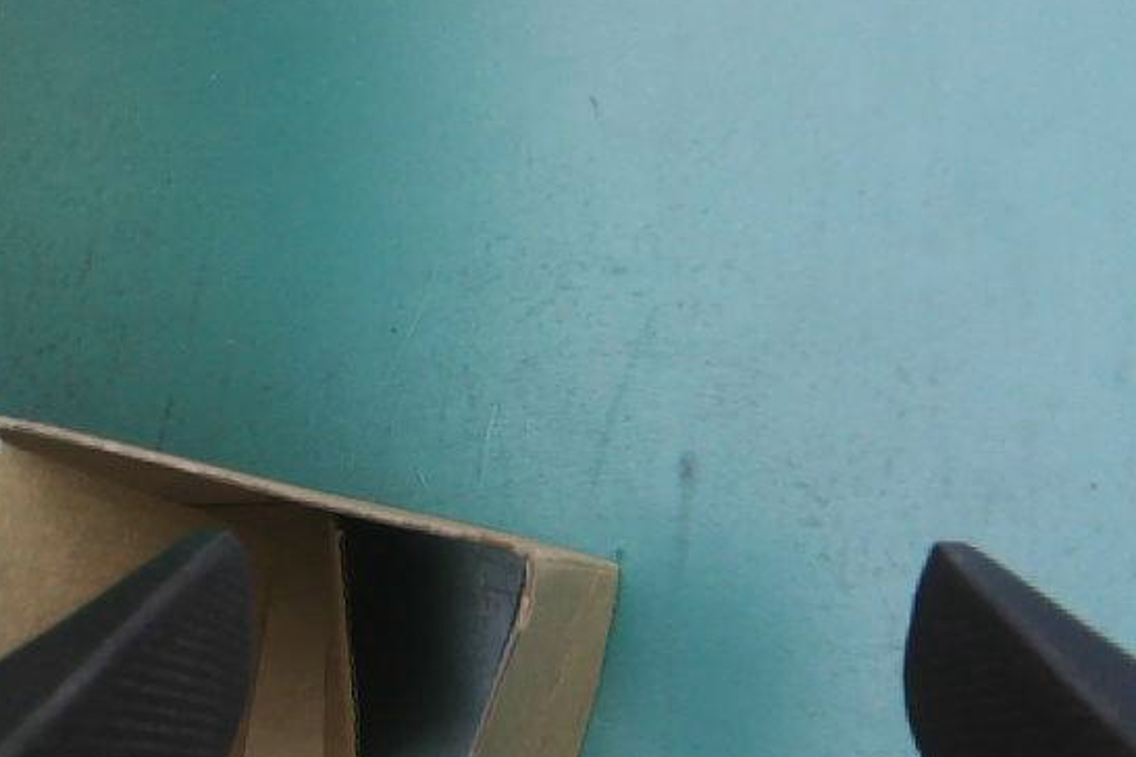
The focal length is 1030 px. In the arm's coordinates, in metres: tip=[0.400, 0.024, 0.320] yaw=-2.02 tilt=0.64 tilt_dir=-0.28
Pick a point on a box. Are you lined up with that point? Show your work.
Box: at (431, 651)
Spot straight below the gripper: (653, 616)
Offset right in the image ≈ -0.076 m
Offset up in the image ≈ -0.012 m
Image right, in the arm's axes = (cos(yaw), sin(yaw)) = (cos(-2.02), sin(-2.02)) = (-0.434, -0.901)
Image up, in the arm's axes = (-sin(yaw), cos(yaw)) = (0.901, -0.434)
Move = offset right · image right + offset up · image up = -0.076 · (-0.434, -0.901) + (-0.012) · (0.901, -0.434) = (0.022, 0.074) m
Target = tip + move = (0.400, 0.024) + (0.022, 0.074) = (0.422, 0.098) m
Distance to move = √(0.022² + 0.074²) = 0.077 m
Lined up (within 0.02 m)? 0.077 ≥ 0.02, so no
